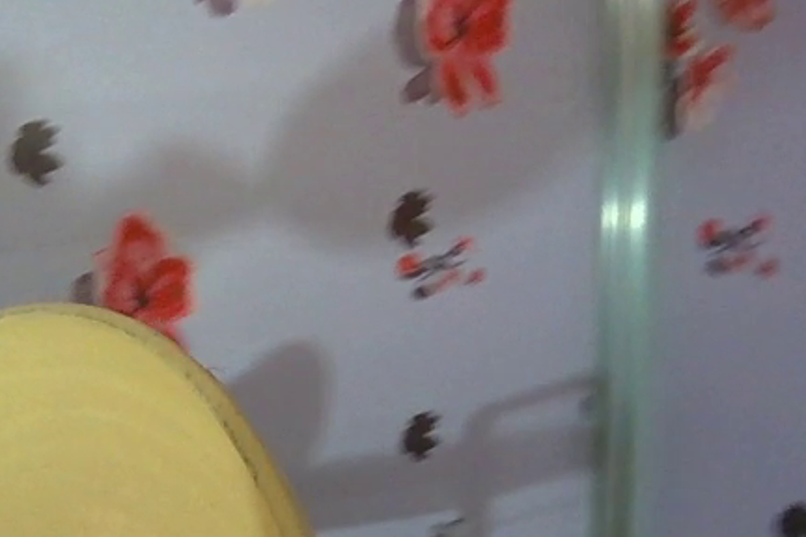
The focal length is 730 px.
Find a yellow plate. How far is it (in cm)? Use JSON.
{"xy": [47, 487], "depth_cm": 15.1}
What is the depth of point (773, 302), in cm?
45.1
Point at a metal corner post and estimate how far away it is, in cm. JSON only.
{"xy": [631, 407], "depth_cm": 58.9}
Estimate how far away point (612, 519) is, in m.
0.617
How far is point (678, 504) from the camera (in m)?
0.566
